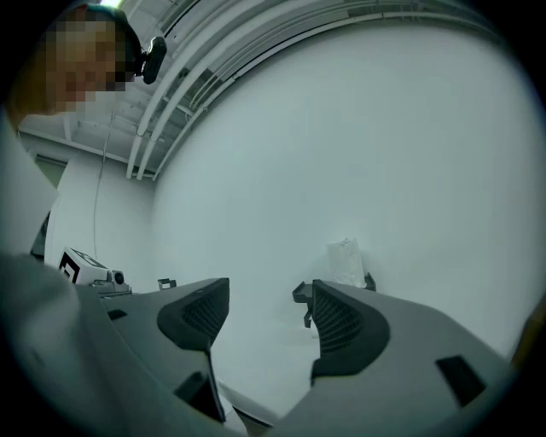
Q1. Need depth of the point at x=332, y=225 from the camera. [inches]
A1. It's roughly 13.1 in from the lens.

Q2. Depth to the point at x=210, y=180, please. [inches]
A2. I'd estimate 27.3 in.

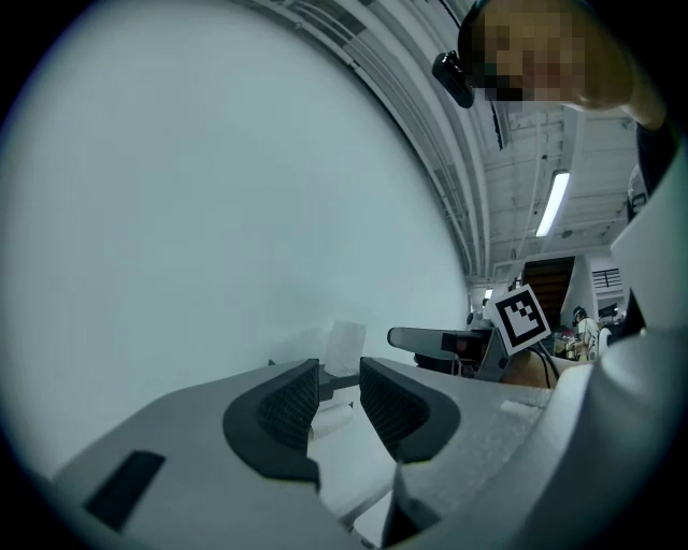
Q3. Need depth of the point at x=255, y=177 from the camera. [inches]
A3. It's roughly 10.3 in from the lens.

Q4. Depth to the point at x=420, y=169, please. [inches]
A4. I'd estimate 52.9 in.

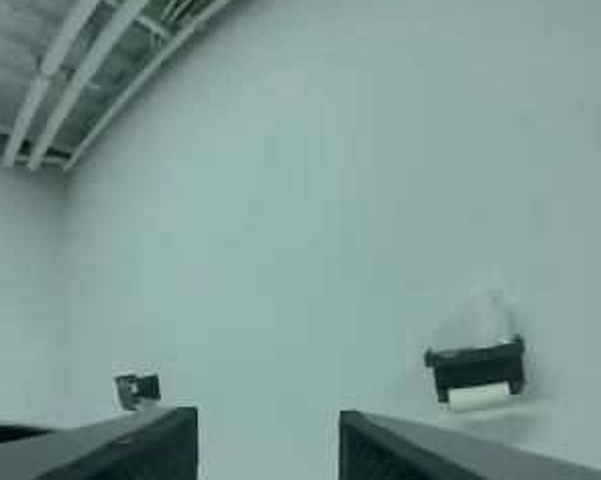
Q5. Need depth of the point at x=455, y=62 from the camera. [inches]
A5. It's roughly 26.6 in from the lens.

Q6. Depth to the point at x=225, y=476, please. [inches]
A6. I'd estimate 31.7 in.

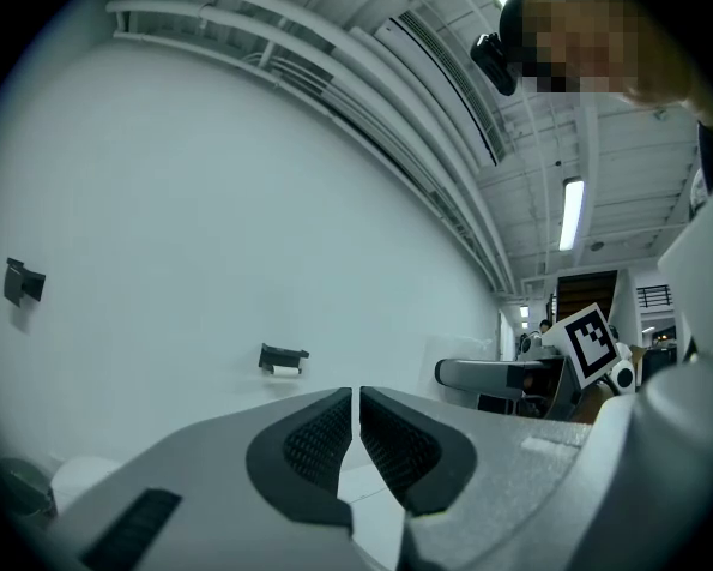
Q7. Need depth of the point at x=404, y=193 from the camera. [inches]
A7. It's roughly 62.0 in from the lens.

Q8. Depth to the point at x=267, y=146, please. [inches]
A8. I'd estimate 31.1 in.

